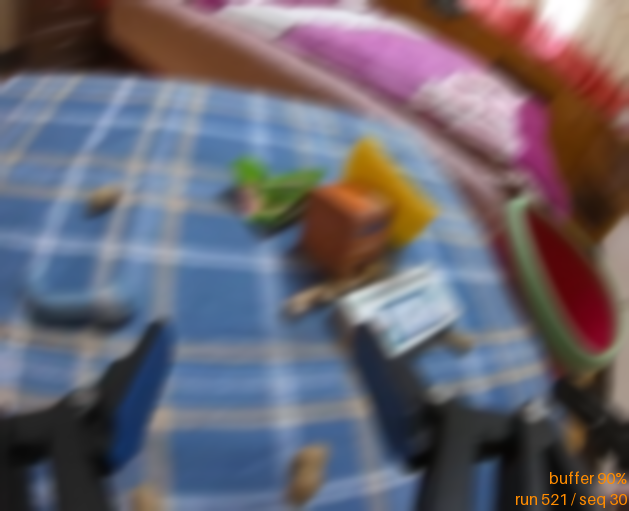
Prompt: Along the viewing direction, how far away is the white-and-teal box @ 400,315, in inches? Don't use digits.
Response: nine inches

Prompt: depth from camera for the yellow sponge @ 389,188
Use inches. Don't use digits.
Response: nine inches

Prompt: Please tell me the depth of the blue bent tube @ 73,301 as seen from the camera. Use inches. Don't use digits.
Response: six inches

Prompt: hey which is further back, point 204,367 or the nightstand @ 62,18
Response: the nightstand @ 62,18

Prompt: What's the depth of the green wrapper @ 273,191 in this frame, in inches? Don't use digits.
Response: eleven inches

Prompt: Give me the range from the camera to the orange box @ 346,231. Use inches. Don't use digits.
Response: eight inches

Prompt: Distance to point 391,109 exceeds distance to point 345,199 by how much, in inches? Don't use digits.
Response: twenty-two inches

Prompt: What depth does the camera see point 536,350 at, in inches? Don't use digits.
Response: eleven inches

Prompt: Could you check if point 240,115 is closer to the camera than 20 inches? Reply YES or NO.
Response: YES

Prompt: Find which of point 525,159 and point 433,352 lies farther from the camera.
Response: point 525,159

